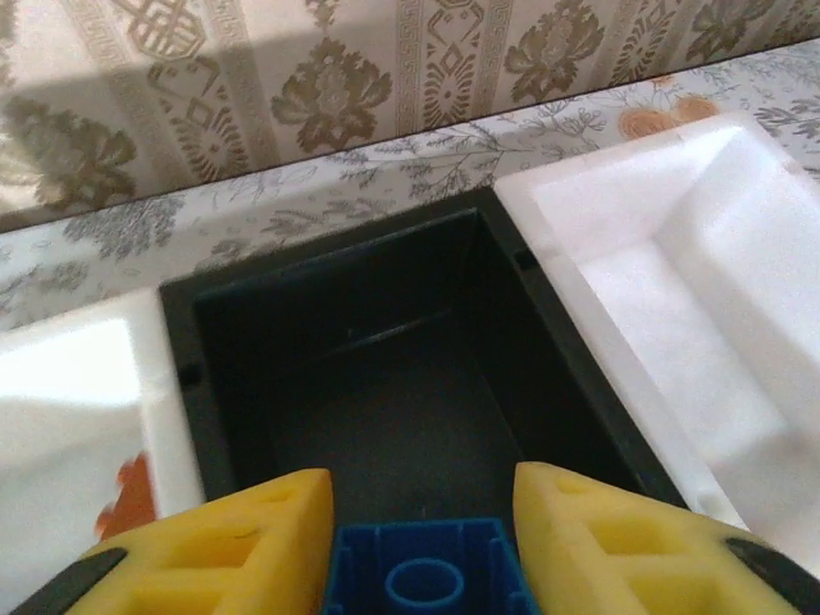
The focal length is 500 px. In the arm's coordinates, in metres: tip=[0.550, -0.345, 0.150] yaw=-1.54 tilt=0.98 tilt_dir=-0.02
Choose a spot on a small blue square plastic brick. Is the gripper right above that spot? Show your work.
Small blue square plastic brick: at (437, 566)
Going straight down, the gripper lands at: (403, 547)
Gap right in the picture ≈ 0.002 m
Gap up in the picture ≈ -0.013 m
Picture right, in the arm's axes = (cos(yaw), sin(yaw)) = (cos(-1.54), sin(-1.54)) = (0.031, -1.000)
Picture up, in the arm's axes = (-sin(yaw), cos(yaw)) = (1.000, 0.031)
Move = gap right × picture right + gap up × picture up = 0.002 × (0.031, -1.000) + (-0.013) × (1.000, 0.031) = (-0.013, -0.002) m
Target = tip + move = (0.550, -0.345) + (-0.013, -0.002) = (0.537, -0.347) m
Length of the move = √((-0.013)² + (-0.002)²) = 0.013 m
Lined up (within 0.02 m)? 0.013 < 0.02, so yes
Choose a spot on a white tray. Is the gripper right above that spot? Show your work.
White tray: at (673, 240)
Going straight down, the gripper lands at: (403, 547)
Gap right in the picture ≈ 0.138 m
Gap up in the picture ≈ 0.140 m
Picture right, in the arm's axes = (cos(yaw), sin(yaw)) = (cos(-1.54), sin(-1.54)) = (0.031, -1.000)
Picture up, in the arm's axes = (-sin(yaw), cos(yaw)) = (1.000, 0.031)
Move = gap right × picture right + gap up × picture up = 0.138 × (0.031, -1.000) + 0.140 × (1.000, 0.031) = (0.144, -0.134) m
Target = tip + move = (0.550, -0.345) + (0.144, -0.134) = (0.694, -0.479) m
Length of the move = √(0.144² + (-0.134)²) = 0.197 m
Lined up (within 0.02 m)? 0.197 ≥ 0.02, so no
